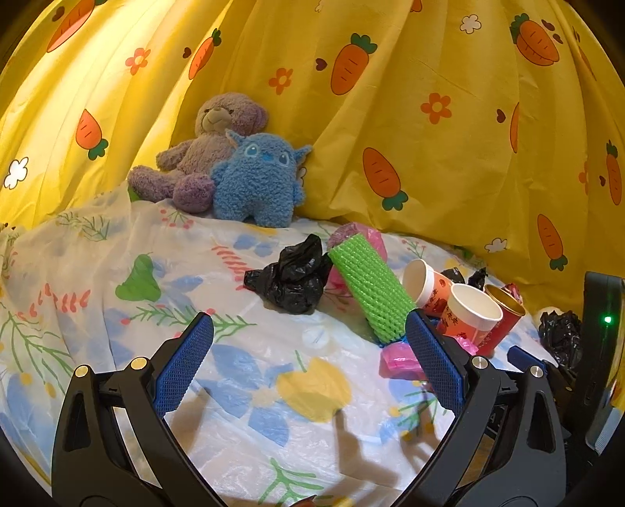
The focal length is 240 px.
The surface at x=185, y=105 appears at a camera distance of 50.9 cm.
Of the surface at x=276, y=279 and the surface at x=383, y=124, the more remote from the camera is the surface at x=383, y=124.
The distance from the camera to the surface at x=221, y=260 is 31.8 cm.
